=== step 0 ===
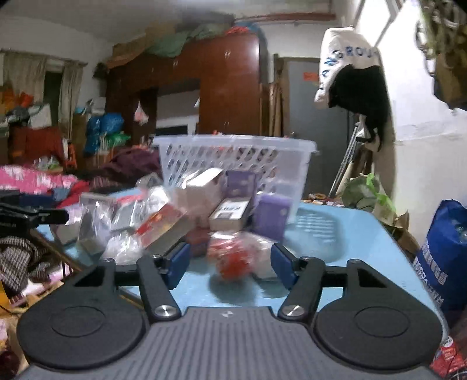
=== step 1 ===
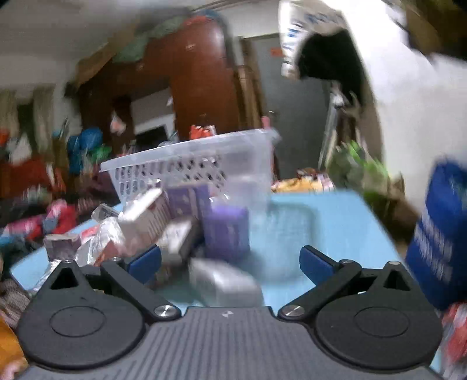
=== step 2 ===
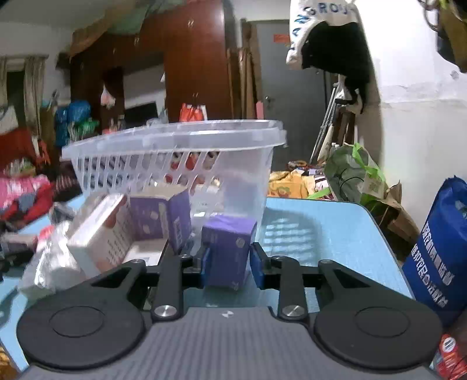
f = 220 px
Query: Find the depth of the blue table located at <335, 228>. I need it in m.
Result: 0.26
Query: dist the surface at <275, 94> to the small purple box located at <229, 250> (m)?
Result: 2.61
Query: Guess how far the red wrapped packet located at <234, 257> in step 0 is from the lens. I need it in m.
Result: 0.17
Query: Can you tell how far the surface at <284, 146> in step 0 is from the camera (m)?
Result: 0.28
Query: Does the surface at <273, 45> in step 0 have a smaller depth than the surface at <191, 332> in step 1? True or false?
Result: False
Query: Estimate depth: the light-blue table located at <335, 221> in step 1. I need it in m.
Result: 0.26
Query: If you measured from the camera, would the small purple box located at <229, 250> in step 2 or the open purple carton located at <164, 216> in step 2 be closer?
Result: small purple box
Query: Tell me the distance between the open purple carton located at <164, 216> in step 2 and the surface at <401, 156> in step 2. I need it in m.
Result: 0.96
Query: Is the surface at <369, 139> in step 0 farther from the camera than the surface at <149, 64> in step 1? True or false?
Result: False
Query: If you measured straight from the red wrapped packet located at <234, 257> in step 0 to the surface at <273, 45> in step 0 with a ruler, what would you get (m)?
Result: 3.40
